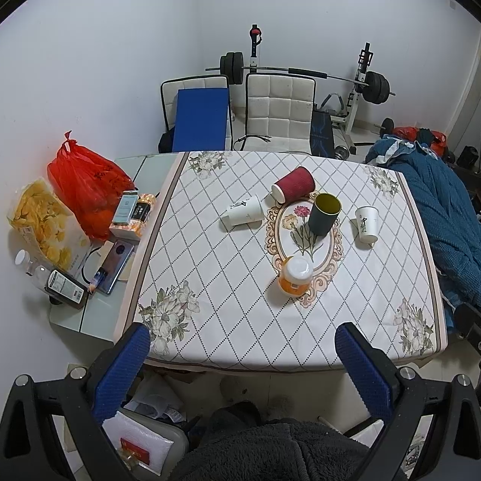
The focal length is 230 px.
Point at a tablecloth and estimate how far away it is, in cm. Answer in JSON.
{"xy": [225, 321], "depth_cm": 52.0}
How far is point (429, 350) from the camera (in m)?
0.44
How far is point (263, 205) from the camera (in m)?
0.68
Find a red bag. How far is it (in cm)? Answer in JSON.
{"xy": [88, 185], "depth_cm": 54.5}
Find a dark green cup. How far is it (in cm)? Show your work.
Pixel: (324, 214)
Edges: (311, 209), (335, 221)
Apparent size = √((335 - 311)² + (221 - 209)²) = 27 px
True size ≈ 6.6 cm
Depth = focal length × true size / apparent size = 230 × 6.6 / 27 = 56.2 cm
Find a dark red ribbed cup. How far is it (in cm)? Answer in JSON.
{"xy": [293, 184], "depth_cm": 62.8}
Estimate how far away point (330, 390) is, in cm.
103.4
